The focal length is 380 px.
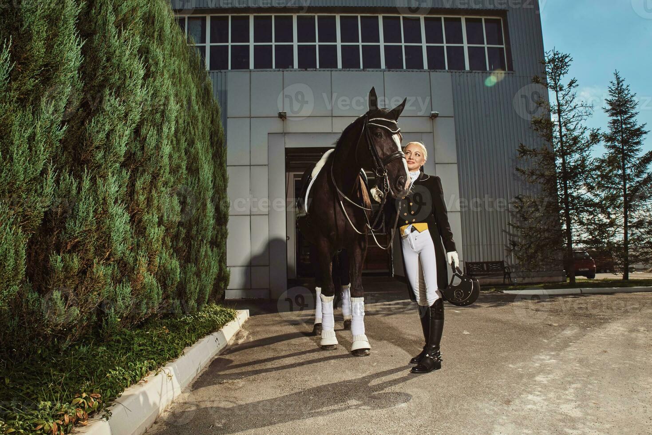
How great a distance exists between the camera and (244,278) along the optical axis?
38.5 feet

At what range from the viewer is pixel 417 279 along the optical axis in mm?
3854

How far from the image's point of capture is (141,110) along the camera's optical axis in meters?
3.96

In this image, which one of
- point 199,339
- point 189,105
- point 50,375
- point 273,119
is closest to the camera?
point 50,375

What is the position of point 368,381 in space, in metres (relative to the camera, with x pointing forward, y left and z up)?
(3.48, -0.39, -1.52)

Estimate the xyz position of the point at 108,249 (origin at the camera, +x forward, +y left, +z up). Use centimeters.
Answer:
(328, 189, -28)

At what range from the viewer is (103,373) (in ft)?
9.42

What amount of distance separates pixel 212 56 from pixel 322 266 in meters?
11.6

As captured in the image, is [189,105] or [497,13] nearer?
[189,105]

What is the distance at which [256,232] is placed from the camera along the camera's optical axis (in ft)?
38.9

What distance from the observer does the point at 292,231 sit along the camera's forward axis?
17.3 m

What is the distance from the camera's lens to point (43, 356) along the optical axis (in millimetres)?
2941

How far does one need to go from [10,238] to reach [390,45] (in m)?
14.0

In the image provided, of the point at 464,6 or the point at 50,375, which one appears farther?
the point at 464,6

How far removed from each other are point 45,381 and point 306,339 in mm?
3357

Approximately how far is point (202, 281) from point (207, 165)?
179cm

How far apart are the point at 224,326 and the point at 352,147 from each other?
331 cm

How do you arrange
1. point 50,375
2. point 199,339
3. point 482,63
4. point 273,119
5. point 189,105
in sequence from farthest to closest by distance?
point 482,63, point 273,119, point 189,105, point 199,339, point 50,375

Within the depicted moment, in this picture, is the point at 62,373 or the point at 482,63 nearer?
the point at 62,373

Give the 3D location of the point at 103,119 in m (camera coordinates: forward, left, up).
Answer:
(3.28, 1.94, 0.86)

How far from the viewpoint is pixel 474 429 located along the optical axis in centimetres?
252

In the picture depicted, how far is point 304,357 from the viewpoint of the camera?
4.47m

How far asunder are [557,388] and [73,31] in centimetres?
489
